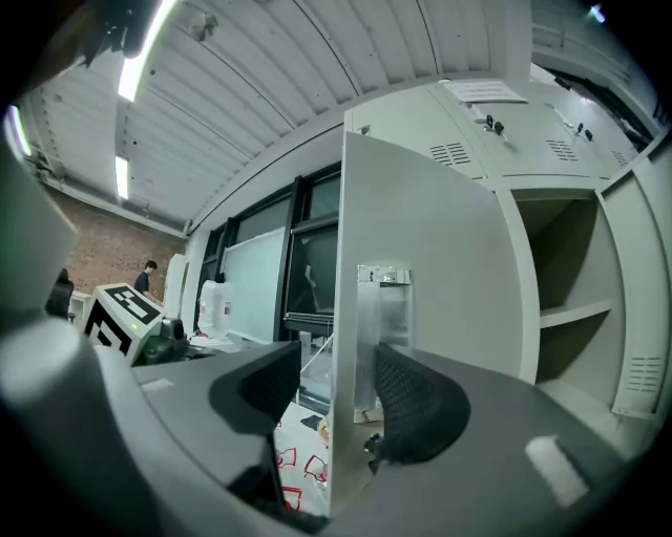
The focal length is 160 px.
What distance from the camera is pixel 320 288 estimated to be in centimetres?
140.8

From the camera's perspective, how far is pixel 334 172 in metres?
1.557

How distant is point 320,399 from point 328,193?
6.258 ft

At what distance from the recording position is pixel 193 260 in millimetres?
2550

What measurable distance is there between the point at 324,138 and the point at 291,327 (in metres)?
1.689

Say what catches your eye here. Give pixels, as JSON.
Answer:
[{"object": "door", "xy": [441, 240]}]

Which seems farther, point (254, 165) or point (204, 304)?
point (254, 165)

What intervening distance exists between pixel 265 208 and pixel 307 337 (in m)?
1.853

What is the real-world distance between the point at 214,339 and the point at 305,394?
2.805 ft

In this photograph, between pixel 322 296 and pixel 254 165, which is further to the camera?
pixel 254 165

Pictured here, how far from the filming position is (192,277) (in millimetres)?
2493

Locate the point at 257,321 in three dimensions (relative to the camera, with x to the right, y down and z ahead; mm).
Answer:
(-861, 592, 1529)

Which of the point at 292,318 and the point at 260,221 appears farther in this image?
the point at 260,221

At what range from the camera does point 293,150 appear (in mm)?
1359

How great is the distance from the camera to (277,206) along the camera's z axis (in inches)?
76.73

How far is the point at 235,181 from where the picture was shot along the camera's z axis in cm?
186.9

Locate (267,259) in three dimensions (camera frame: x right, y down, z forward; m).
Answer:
(-0.797, -0.071, 1.676)

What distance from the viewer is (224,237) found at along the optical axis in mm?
2366
